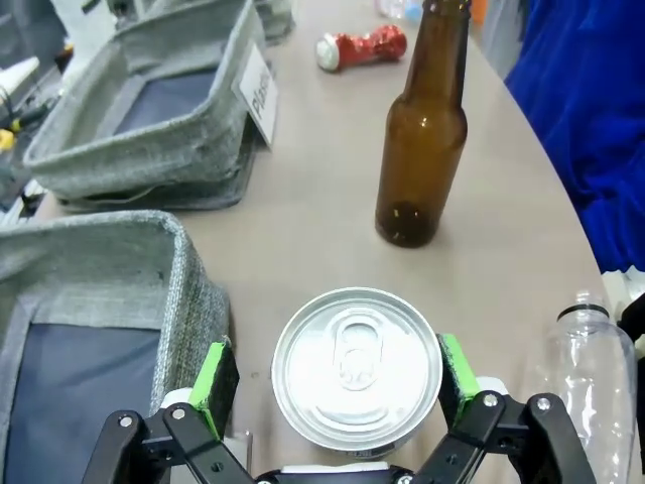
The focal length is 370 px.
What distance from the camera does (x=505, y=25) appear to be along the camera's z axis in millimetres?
1397

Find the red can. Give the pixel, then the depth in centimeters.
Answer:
(362, 47), 44.1 centimeters

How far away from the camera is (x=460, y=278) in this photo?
0.901 ft

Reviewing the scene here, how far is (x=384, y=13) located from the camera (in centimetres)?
60.3

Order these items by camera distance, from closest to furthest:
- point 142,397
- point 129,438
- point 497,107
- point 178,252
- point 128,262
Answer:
point 129,438, point 178,252, point 142,397, point 128,262, point 497,107

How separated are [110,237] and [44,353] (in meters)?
0.128

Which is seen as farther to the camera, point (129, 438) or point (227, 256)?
point (227, 256)

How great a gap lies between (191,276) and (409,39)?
1.801ft

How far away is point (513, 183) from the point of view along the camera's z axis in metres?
0.336

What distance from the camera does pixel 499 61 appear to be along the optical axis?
1.538 meters

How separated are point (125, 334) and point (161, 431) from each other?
0.598ft

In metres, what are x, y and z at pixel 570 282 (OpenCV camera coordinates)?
(0.216, 0.028, 0.268)

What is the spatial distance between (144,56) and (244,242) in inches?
14.74

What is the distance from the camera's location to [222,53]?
0.450 metres

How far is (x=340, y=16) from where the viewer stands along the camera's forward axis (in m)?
0.600

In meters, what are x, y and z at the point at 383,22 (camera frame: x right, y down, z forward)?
(0.111, -0.423, 0.582)

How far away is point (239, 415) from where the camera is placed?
21.9 cm

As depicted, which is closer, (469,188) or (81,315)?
(81,315)
